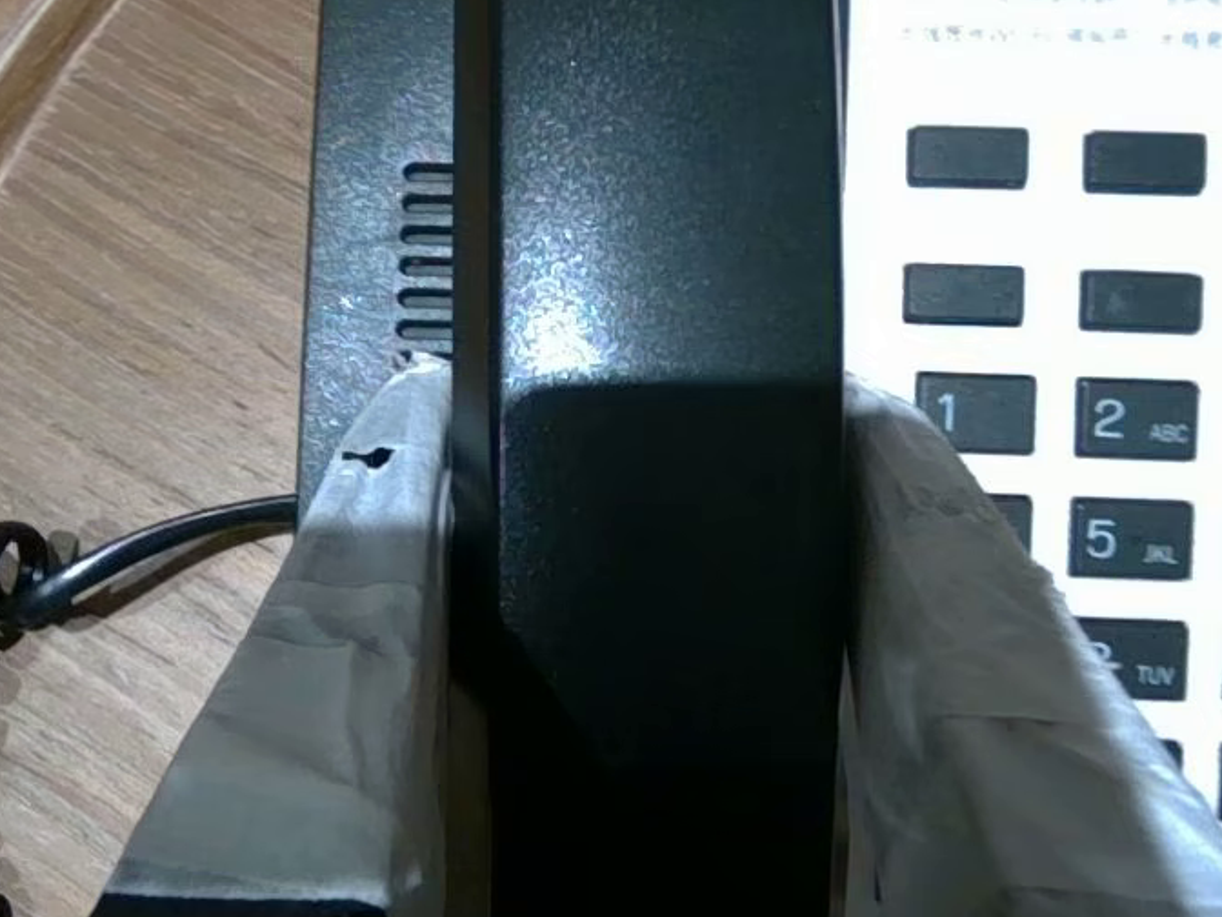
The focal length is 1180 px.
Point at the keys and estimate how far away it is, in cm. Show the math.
Position in the image: (1135, 421)
Edge pixels: (1078, 417), (1196, 421)
Span in the image = sqrt((1196 - 1078)**2 + (421 - 417)**2) = 118 px
True span ~ 1.5 cm
Depth = focal length * true span / span in the image = 1180 * 1.5 / 118 = 15.0 cm
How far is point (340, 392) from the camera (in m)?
0.15
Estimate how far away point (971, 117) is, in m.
0.15
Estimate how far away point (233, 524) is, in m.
0.19
